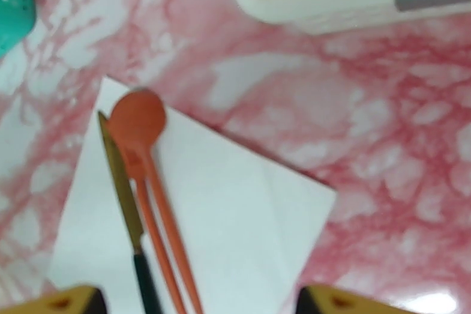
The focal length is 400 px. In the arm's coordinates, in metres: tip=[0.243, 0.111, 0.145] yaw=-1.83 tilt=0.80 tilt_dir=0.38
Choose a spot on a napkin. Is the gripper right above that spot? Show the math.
Napkin: pixel (249, 212)
Where the gripper would land: (339, 225)
Offset right in the picture ≈ -0.057 m
Offset up in the picture ≈ 0.007 m
Picture right, in the arm's axes = (cos(yaw), sin(yaw)) = (cos(-1.83), sin(-1.83)) = (-0.256, -0.967)
Picture up, in the arm's axes = (-sin(yaw), cos(yaw)) = (0.967, -0.256)
Move = offset right × picture right + offset up × picture up = -0.057 × (-0.256, -0.967) + 0.007 × (0.967, -0.256) = (0.021, 0.053) m
Target = tip + move = (0.243, 0.111) + (0.021, 0.053) = (0.264, 0.164) m
Length of the move = √(0.021² + 0.053²) = 0.057 m
Lined up (within 0.02 m)? 0.057 ≥ 0.02, so no
